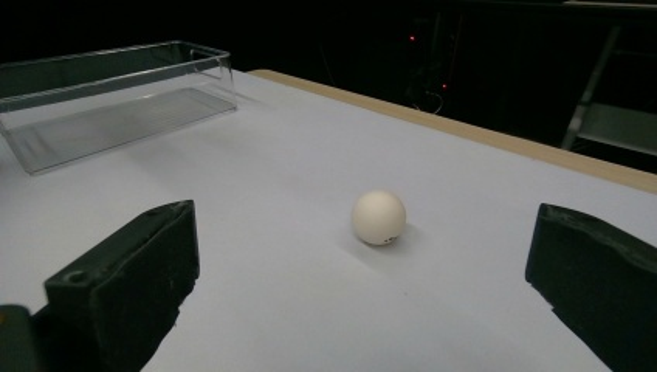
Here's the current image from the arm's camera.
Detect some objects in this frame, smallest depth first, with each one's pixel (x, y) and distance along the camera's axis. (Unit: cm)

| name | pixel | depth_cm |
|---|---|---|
| white ball | [378, 217] | 23.0 |
| clear plastic container | [55, 112] | 33.5 |

